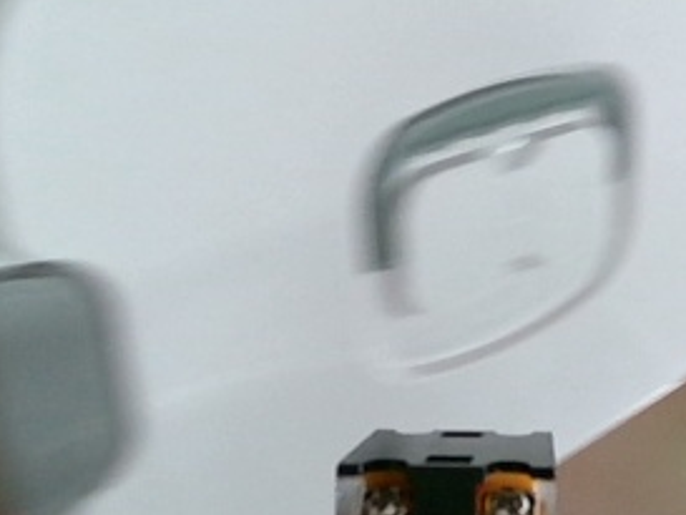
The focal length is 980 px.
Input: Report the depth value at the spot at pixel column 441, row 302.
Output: ~325 millimeters
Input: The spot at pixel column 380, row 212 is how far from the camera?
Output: ~299 millimeters
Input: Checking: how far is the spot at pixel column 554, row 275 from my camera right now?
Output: ~357 millimeters
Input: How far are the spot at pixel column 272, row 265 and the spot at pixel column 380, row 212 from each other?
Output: ~39 millimeters
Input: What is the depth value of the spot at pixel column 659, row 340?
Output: ~414 millimeters
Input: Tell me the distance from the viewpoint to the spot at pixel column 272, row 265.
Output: ~281 millimeters
